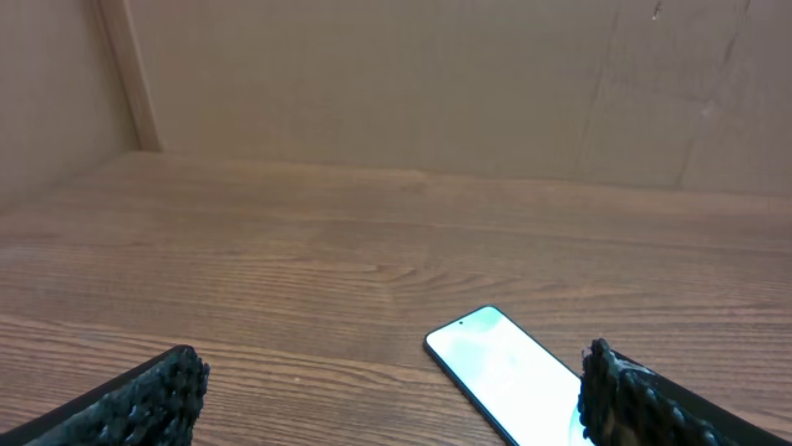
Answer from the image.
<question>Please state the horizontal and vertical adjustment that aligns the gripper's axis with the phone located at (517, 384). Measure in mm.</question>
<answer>right: 85 mm, then down: 152 mm</answer>
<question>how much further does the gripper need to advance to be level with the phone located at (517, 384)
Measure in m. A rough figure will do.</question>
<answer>0.13 m</answer>
